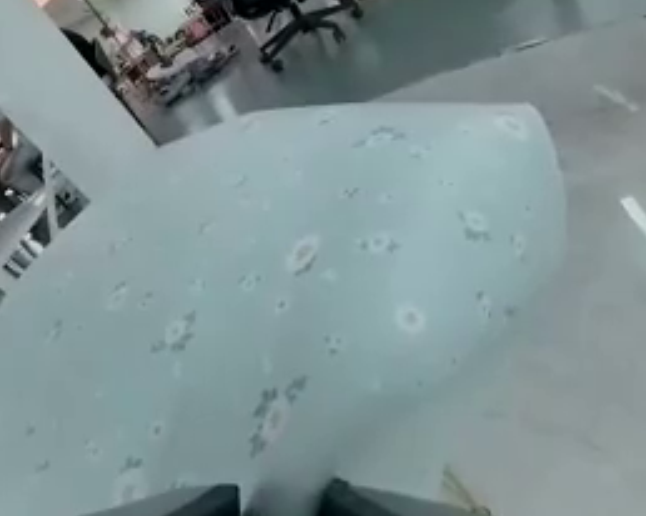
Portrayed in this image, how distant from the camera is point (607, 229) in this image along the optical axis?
82.9 centimetres

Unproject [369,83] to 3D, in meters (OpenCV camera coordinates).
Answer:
(0.169, -0.618, 1.316)

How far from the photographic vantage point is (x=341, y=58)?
5.434 feet

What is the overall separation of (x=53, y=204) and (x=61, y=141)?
0.704 ft

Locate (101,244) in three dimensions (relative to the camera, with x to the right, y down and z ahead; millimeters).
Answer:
(-181, -15, 283)

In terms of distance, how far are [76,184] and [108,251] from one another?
1160 mm

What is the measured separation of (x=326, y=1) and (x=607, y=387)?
2821mm

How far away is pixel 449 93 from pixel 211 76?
2382mm

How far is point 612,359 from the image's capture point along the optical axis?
0.635m

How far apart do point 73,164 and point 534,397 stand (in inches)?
57.35

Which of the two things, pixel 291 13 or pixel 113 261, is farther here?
pixel 291 13

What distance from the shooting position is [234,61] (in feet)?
9.320

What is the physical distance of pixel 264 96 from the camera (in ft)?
5.897

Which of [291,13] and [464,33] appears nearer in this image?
[464,33]

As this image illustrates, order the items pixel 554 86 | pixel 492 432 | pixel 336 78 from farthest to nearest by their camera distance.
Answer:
pixel 336 78, pixel 554 86, pixel 492 432

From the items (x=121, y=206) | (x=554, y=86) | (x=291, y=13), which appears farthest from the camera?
(x=291, y=13)

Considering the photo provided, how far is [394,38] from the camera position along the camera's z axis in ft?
5.084

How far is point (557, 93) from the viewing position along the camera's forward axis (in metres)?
1.103

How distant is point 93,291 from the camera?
22.9 centimetres

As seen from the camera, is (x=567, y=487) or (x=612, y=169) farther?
(x=612, y=169)

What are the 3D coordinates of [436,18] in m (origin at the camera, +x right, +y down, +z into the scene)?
(0.503, -1.040, 1.530)

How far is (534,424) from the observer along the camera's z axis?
0.616m

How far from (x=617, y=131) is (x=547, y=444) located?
97.1 cm
